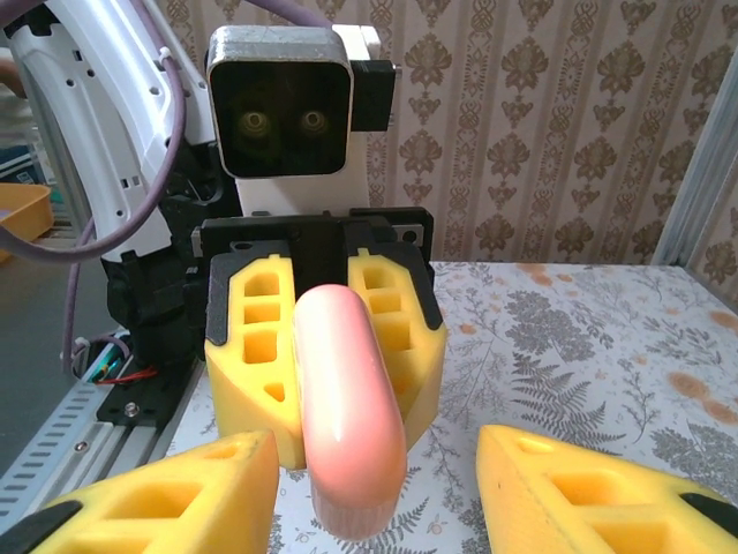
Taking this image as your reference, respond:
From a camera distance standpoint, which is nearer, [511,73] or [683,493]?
[683,493]

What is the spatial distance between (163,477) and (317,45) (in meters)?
0.117

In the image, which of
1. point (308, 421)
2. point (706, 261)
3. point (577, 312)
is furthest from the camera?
point (706, 261)

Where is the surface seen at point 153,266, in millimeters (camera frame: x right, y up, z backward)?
(-204, 10, -419)

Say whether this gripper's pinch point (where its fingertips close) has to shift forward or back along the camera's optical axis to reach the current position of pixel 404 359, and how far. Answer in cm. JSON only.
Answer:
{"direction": "forward", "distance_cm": 3.5}

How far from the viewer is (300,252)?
17.4cm

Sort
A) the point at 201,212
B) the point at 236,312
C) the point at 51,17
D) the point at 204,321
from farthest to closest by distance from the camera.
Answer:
1. the point at 51,17
2. the point at 201,212
3. the point at 204,321
4. the point at 236,312

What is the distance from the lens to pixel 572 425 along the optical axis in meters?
0.451

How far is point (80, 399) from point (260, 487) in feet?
1.582

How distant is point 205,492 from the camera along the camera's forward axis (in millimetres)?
66

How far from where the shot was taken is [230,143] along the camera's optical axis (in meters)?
0.141

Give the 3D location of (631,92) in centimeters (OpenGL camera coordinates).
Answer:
(39.2, 27.8, -67.4)

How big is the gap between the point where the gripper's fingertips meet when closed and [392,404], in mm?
9

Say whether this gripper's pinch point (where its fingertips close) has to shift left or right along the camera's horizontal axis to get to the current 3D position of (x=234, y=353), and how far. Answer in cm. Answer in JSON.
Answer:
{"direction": "left", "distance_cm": 3.8}

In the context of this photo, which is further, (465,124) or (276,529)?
(465,124)

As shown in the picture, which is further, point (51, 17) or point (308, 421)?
point (51, 17)

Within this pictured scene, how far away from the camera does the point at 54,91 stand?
0.357 m

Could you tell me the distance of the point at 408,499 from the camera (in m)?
0.379

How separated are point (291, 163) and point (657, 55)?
0.724 meters

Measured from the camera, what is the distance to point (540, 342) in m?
0.565

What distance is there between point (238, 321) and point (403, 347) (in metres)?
0.050

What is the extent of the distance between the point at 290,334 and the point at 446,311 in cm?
50.7

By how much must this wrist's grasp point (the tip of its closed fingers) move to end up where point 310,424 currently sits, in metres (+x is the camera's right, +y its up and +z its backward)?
(-0.014, 0.005, -0.001)

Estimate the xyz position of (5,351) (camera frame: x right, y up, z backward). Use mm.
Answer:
(-429, -87, -520)

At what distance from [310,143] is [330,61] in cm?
2.8

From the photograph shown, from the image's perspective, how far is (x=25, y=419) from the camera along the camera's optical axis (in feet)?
1.438

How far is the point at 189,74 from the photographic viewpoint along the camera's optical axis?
11.76 inches
